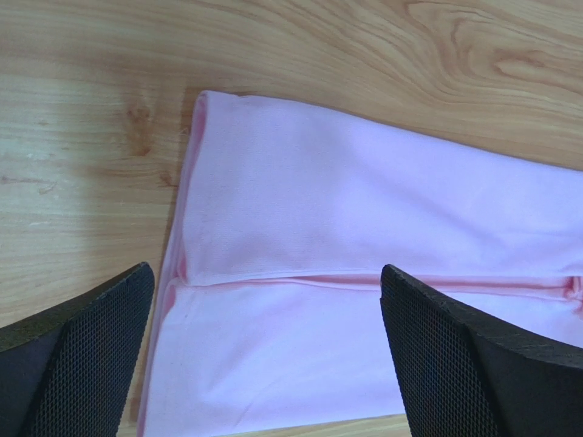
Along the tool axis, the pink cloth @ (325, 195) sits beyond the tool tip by 0.09 m.
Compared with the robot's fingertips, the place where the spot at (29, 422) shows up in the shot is lower.
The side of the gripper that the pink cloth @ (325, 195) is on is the right.
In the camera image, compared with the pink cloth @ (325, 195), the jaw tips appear lower.
